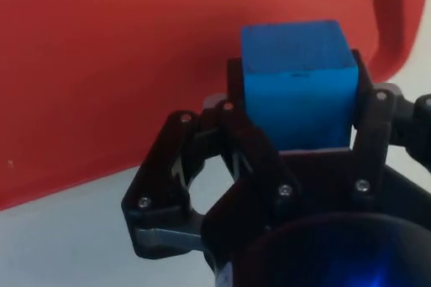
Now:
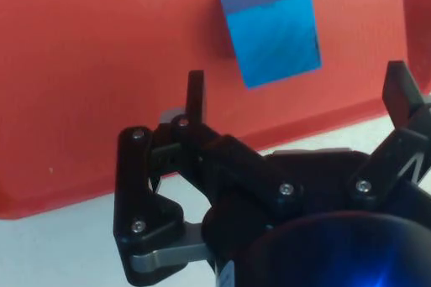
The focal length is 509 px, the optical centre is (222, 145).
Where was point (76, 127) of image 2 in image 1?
[32, 117]
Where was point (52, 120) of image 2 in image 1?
[6, 110]
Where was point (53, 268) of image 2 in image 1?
[26, 266]
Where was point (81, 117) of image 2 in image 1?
[36, 106]
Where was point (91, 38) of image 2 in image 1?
[36, 19]
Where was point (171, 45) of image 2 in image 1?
[122, 24]
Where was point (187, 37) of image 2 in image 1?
[138, 14]
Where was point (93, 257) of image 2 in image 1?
[67, 254]
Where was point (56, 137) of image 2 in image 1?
[13, 127]
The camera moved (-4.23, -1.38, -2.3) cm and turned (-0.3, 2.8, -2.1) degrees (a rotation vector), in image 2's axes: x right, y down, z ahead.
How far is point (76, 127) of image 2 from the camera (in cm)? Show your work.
In image 1: (32, 117)
Lens distortion: small
Without the rotation = (32, 117) rotated by (0.3, -2.8, 2.1) degrees = (4, 106)
Parallax in x = 4 − 76 = -72 px
Pixels from centre = 4 − 222 = -218 px
Depth = (focal length × move right − pixels from centre × move ahead) / parallax = (509 × (-4.23) − (-218) × (-2.3)) / (-72) = (-2153.07 − 501.4) / (-72) = -2654.47 / (-72) = 36.9 cm
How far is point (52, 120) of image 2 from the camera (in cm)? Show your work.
In image 1: (6, 110)
Lens distortion: small
Without the rotation = (6, 110) rotated by (0.3, -2.8, 2.1) degrees = (-23, 98)
Parallax in x = -23 − 52 = -75 px
Pixels from centre = -23 − 222 = -245 px
Depth = (focal length × move right − pixels from centre × move ahead) / parallax = (509 × (-4.23) − (-245) × (-2.3)) / (-75) = (-2153.07 − 563.5) / (-75) = -2716.57 / (-75) = 36.2 cm
